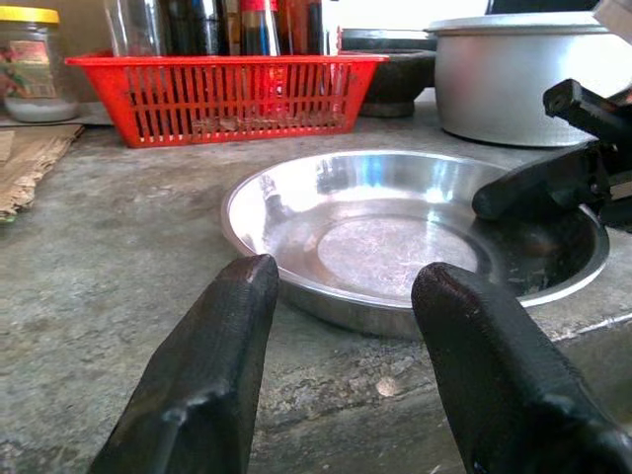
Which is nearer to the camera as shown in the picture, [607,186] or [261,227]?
[607,186]

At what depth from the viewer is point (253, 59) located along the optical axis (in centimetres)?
36.2

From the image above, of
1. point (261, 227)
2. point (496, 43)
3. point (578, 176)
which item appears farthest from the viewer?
point (496, 43)

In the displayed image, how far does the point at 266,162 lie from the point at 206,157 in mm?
56

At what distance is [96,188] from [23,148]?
119 mm

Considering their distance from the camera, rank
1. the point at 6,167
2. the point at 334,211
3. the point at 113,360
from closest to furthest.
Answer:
the point at 113,360 < the point at 334,211 < the point at 6,167

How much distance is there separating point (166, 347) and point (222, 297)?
0.045 ft

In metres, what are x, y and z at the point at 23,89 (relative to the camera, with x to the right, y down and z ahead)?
(-0.318, -0.158, 0.425)

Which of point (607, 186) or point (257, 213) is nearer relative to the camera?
point (607, 186)

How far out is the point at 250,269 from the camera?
3.64 inches

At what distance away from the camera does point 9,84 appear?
1.385 feet

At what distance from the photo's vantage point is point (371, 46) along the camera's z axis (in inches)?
24.73

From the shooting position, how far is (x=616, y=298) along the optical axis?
0.566 ft

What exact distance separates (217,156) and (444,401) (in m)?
0.321

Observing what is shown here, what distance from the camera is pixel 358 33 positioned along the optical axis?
2.012 ft

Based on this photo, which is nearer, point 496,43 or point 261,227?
point 261,227

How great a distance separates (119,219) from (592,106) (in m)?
0.247

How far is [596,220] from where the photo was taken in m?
0.184

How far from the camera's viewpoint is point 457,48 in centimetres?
39.6

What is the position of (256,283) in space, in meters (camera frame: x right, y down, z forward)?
(-0.014, 0.010, 0.086)

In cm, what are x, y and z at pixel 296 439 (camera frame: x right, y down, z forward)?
(-0.7, 6.2, 12.1)

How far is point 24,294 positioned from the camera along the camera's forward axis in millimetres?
168

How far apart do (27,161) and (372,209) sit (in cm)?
26.7
